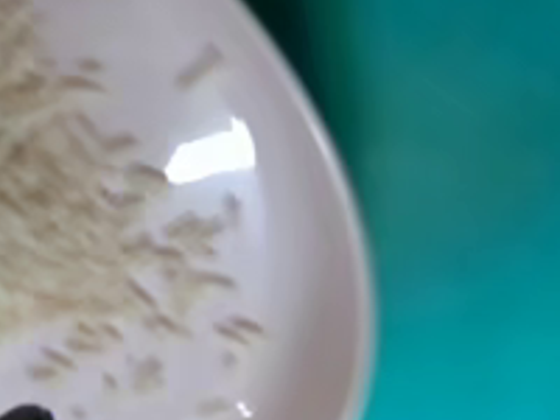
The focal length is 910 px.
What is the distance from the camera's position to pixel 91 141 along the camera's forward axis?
0.444 ft

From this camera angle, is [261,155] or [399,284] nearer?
[261,155]

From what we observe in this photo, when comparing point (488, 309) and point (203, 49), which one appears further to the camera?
point (488, 309)

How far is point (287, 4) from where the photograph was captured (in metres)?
0.127

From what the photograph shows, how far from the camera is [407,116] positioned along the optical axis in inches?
5.42

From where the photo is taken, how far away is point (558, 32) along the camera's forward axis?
0.127 m

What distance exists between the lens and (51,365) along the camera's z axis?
16.6 centimetres

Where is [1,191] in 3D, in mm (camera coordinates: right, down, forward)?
(-40, -3, 137)

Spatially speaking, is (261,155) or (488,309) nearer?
(261,155)

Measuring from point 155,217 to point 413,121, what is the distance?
4.3cm

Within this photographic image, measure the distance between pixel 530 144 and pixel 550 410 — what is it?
66 millimetres

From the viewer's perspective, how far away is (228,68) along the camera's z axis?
0.426ft

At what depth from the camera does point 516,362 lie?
0.171 metres

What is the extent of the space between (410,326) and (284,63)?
0.060 meters

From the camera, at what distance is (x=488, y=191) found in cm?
14.6

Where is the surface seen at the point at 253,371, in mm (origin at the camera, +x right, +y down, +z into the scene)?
(-4, 28, 166)

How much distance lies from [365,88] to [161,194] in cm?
3.5

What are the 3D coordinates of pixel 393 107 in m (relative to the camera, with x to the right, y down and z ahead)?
(0.017, -0.016, 0.137)

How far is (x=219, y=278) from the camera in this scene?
154 millimetres

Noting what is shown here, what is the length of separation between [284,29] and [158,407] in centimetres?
8.0

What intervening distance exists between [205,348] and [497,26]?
76 millimetres
